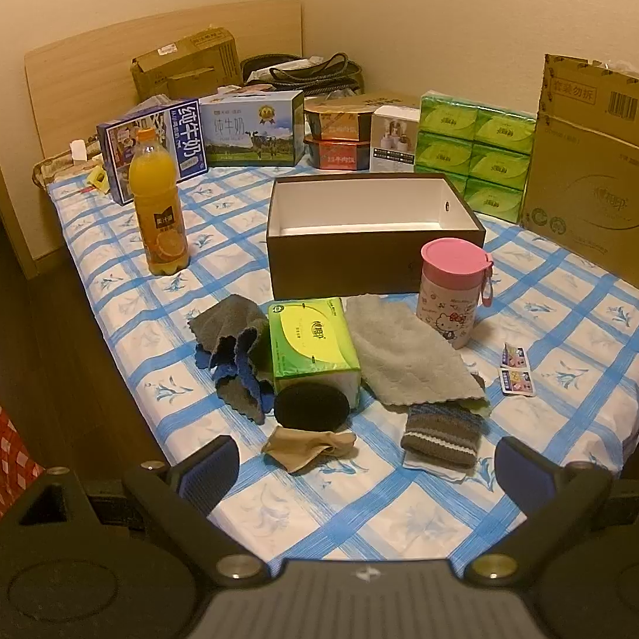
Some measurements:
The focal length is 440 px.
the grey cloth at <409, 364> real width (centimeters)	12
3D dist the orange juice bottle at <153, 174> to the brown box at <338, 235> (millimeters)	345
